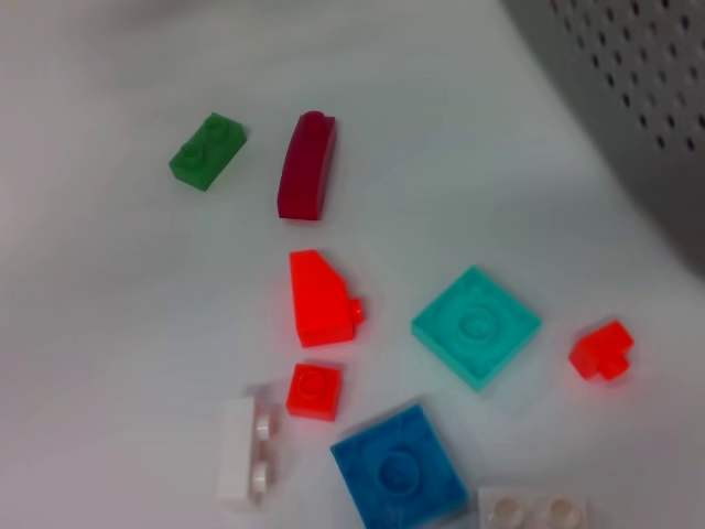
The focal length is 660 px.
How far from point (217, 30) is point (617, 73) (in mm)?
188

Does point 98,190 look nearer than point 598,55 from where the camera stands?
No

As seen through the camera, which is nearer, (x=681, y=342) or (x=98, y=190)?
(x=681, y=342)

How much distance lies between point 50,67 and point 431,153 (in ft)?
0.62

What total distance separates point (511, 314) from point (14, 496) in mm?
174

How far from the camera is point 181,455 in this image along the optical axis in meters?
0.22

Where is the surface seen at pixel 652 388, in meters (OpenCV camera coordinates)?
(0.096, 0.039, 0.220)

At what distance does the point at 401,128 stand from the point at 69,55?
167mm

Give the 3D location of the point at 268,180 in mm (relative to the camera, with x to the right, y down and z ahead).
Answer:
(-38, -36, 276)

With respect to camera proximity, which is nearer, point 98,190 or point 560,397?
point 560,397

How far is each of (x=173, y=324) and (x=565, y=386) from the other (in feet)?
0.46

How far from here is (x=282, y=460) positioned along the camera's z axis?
21.8 cm

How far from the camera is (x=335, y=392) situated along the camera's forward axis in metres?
0.22

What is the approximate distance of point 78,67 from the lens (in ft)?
1.04

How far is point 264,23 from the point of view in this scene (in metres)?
0.32

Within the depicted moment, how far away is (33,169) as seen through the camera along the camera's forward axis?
28.9 cm

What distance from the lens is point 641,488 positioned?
0.20 metres

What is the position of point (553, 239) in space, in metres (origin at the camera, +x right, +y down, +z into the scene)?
(0.073, -0.010, 0.250)

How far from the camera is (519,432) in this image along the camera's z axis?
21.6 centimetres

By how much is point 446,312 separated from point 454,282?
0.02 meters

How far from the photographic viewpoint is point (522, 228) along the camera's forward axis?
254 millimetres
